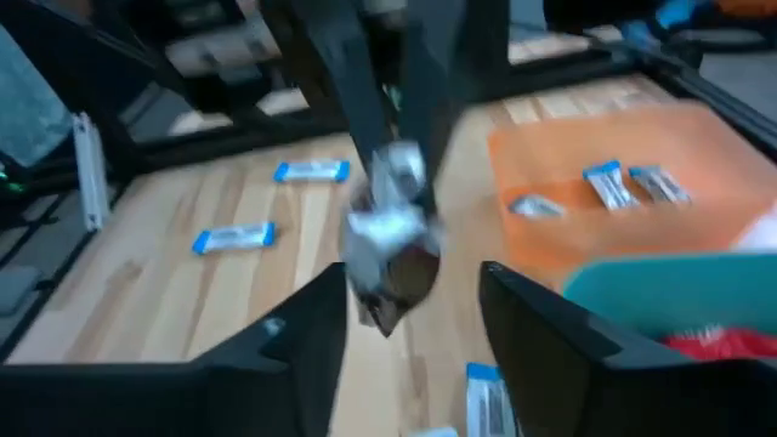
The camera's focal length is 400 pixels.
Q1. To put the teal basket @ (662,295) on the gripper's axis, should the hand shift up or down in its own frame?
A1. Down.

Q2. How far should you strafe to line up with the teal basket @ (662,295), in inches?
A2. 6.0 in right.

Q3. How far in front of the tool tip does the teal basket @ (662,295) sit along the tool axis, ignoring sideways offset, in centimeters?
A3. 10.7 cm.

